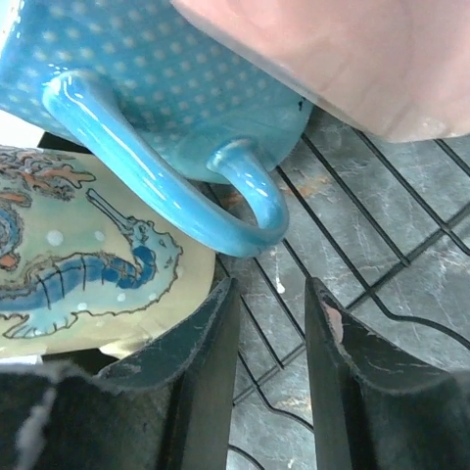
Q1. A bar sliding in from the left side of the image would reach which one last, the coral-patterned cup near (19, 261) or the light blue cup near (102, 69)?
A1. the light blue cup

Q2. To set a block down between the coral-patterned cup near (19, 261) and the light blue cup near (102, 69) in the image, which side of the light blue cup near (102, 69) should it go on, right or left?
A2. left

